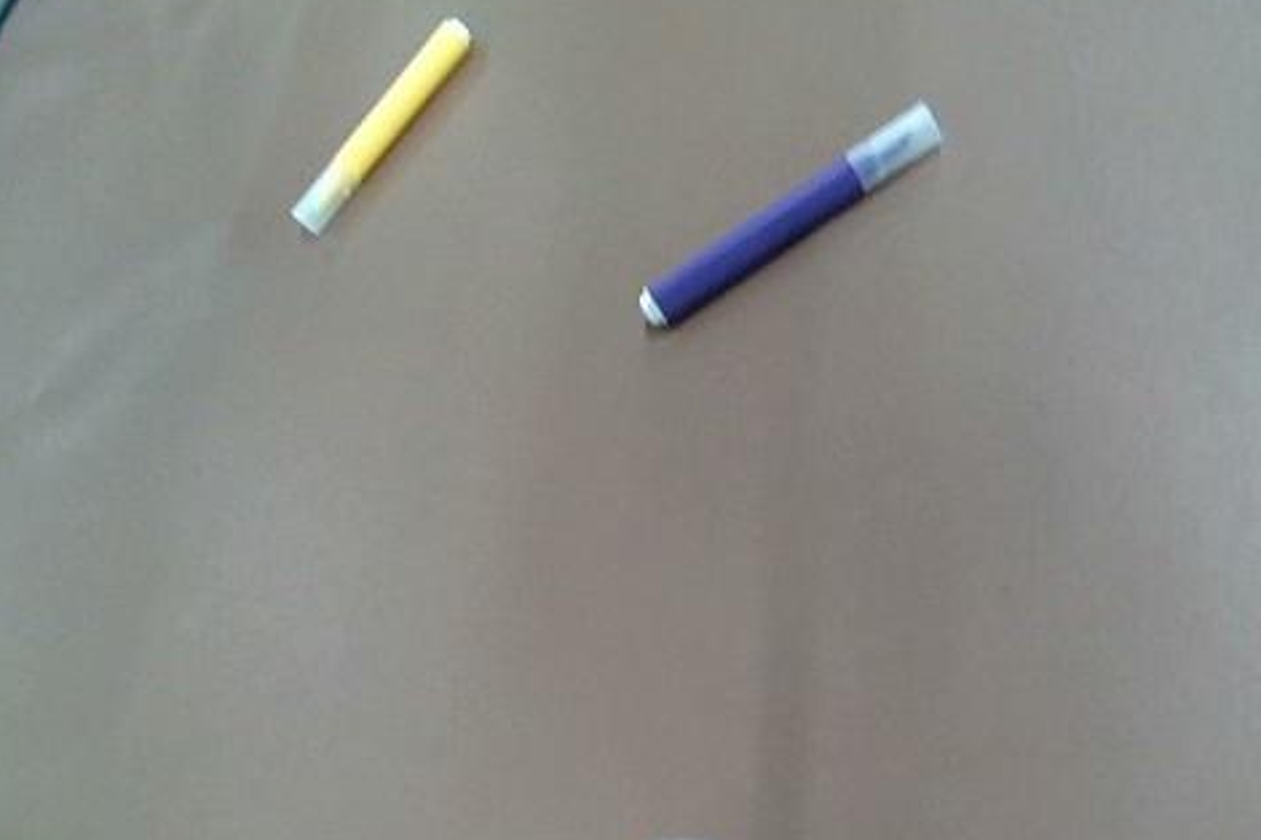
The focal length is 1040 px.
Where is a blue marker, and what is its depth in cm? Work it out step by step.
Pixel: (911, 135)
Endpoints: (645, 315), (934, 121)
Size in pixels = sqrt((934 - 645)^2 + (315 - 121)^2) = 348 px
Physical size: about 13.3 cm
Depth = focal length * physical size / size in pixels = 1040 * 13.3 / 348 = 39.7 cm
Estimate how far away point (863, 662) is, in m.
0.330
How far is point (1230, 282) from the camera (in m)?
0.331
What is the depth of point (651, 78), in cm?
47.3
